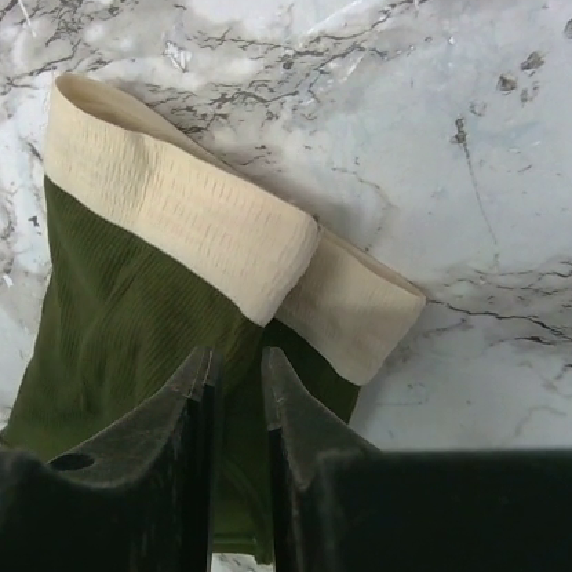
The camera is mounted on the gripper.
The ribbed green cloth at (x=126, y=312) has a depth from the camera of 20.2 cm.
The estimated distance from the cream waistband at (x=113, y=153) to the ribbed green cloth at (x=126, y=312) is 6.0 cm.
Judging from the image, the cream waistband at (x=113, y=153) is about 13.5 cm long.
